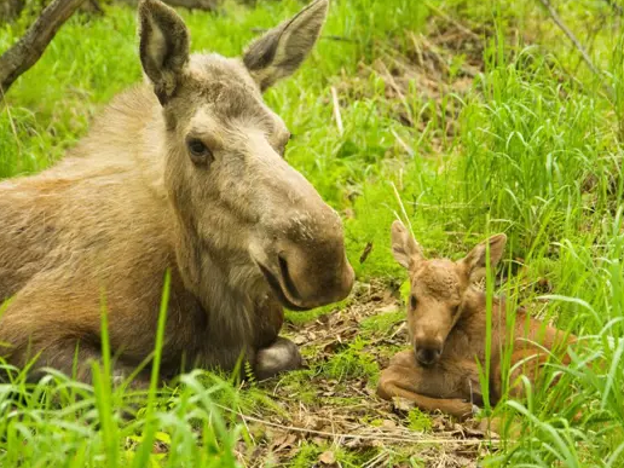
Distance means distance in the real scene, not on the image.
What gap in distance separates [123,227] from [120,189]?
0.33 m

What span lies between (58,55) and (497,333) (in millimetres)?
5613

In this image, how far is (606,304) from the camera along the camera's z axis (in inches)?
141

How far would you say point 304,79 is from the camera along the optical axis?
8.48 metres

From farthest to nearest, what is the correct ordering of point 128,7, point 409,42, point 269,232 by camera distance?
1. point 128,7
2. point 409,42
3. point 269,232

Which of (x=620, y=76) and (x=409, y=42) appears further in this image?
(x=409, y=42)

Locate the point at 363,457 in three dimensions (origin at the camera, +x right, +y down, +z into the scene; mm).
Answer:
(222, 966, 3769)

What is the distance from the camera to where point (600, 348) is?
345 cm

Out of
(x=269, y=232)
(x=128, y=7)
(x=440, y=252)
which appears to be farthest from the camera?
(x=128, y=7)

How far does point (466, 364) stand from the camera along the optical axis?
14.9 ft

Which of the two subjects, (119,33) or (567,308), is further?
(119,33)

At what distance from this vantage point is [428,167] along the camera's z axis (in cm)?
644

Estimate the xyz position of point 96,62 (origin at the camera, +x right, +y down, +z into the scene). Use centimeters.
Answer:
(-202, -161, 821)

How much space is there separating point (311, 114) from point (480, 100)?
5.27ft

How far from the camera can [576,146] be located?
17.9 feet

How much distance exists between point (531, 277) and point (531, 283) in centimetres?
15

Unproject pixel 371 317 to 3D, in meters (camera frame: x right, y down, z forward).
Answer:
(0.37, 0.52, 5.39)

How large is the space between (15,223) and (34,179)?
17.0 inches

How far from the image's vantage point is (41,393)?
14.1ft

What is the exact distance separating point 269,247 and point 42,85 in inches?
174

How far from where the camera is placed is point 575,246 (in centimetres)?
448

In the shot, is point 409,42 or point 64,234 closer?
point 64,234

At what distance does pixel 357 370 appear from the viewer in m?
4.81
